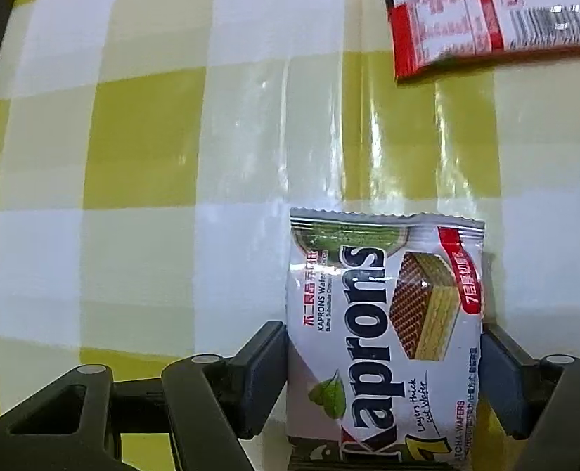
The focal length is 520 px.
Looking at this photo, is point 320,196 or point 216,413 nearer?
point 216,413

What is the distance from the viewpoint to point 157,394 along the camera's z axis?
0.100 meters

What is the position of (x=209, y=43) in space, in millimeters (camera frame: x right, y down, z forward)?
(-35, -77, 205)

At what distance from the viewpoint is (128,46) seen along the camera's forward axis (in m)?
0.217

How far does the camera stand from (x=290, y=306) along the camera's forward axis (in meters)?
0.153

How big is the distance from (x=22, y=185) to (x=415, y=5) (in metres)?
0.188

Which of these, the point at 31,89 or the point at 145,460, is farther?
the point at 31,89

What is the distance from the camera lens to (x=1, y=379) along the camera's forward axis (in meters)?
0.218

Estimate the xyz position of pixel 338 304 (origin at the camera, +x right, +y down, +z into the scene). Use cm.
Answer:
(1.4, 2.0, 14.9)

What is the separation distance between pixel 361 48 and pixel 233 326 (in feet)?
0.368

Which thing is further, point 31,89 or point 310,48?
point 31,89

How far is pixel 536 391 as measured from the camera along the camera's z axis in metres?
0.097

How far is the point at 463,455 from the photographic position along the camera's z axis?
0.138 metres

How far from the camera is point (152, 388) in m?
0.101

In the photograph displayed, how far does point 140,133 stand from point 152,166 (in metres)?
0.016

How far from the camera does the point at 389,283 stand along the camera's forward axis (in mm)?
146

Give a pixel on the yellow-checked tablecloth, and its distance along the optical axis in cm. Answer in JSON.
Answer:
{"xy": [219, 36], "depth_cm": 20.4}

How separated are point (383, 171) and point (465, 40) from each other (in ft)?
0.179
